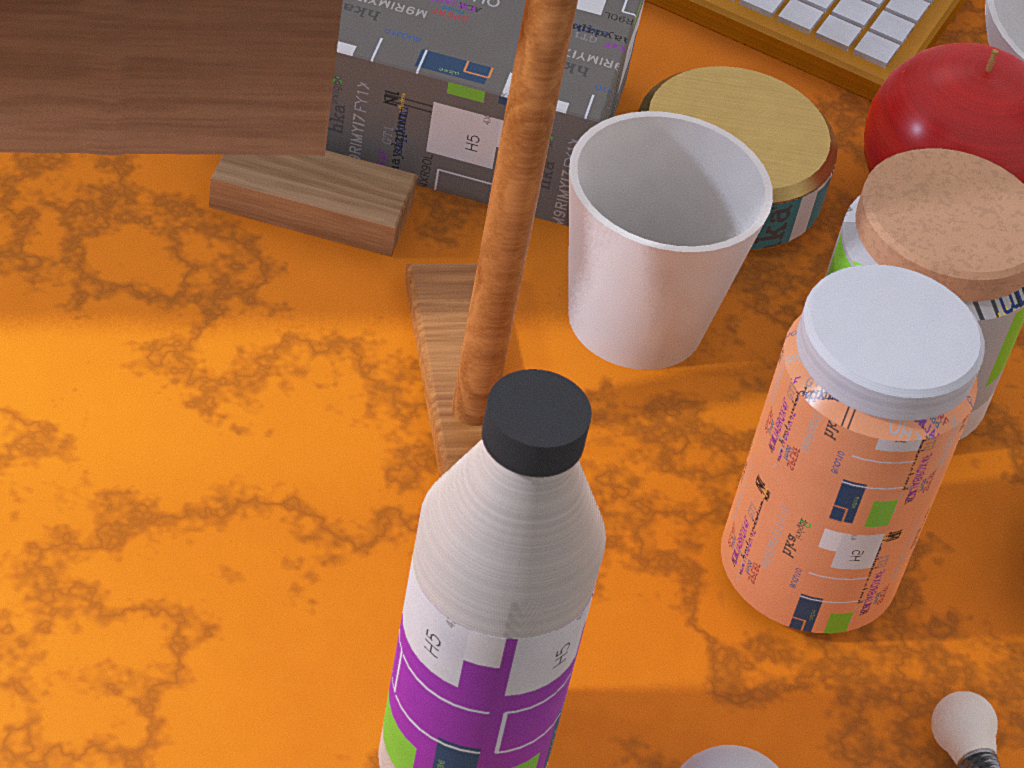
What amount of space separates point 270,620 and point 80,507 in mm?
83

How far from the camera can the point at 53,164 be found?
98.5 cm

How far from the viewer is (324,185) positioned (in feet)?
3.194

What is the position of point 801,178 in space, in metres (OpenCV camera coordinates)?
(0.118, -0.084, 0.991)

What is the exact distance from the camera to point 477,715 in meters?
0.749

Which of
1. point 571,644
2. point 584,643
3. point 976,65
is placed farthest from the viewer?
point 976,65

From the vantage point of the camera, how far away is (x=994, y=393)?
97.1 cm

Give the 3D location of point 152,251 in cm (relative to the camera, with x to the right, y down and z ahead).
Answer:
(-14.2, -5.2, 95.9)

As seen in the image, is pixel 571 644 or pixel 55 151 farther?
pixel 55 151

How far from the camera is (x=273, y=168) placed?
0.976m

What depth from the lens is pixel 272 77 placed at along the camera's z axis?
0.790m

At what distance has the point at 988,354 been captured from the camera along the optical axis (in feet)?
2.966

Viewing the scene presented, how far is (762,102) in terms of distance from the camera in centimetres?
102.0

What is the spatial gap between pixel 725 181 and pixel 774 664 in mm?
198

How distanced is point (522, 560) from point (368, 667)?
5.96 inches

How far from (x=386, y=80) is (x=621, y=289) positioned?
0.137 metres

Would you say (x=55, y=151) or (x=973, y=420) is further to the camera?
(x=973, y=420)
